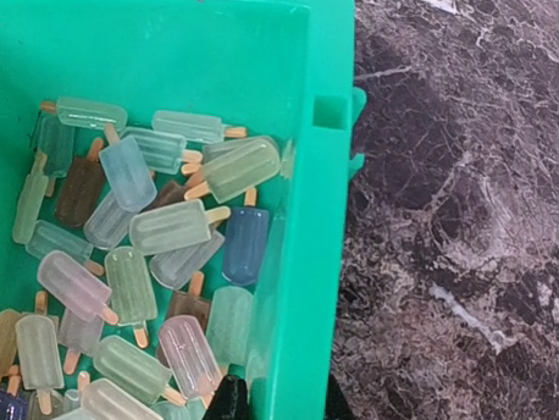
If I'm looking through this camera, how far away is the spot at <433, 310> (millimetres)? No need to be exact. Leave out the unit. 150
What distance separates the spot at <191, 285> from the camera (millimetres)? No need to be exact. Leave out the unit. 137
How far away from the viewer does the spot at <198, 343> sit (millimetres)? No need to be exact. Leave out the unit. 130
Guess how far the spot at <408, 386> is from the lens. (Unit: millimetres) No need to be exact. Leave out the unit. 143
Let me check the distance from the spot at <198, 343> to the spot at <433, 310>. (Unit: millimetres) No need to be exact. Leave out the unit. 87
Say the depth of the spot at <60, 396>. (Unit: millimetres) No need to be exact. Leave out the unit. 124
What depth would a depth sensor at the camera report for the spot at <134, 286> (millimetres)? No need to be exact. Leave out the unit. 134
